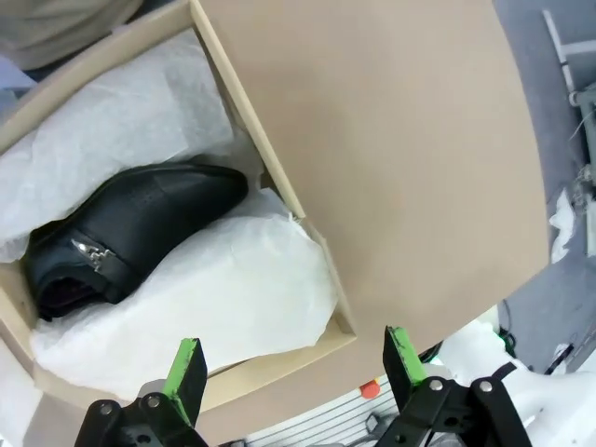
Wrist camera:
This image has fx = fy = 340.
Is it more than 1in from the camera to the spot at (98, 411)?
Yes.
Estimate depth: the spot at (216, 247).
27.7cm.
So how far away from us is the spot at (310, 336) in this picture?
40.4cm.
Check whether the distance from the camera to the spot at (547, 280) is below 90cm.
No.
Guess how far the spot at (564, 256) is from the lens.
170.0cm.
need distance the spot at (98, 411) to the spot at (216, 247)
19.9cm.
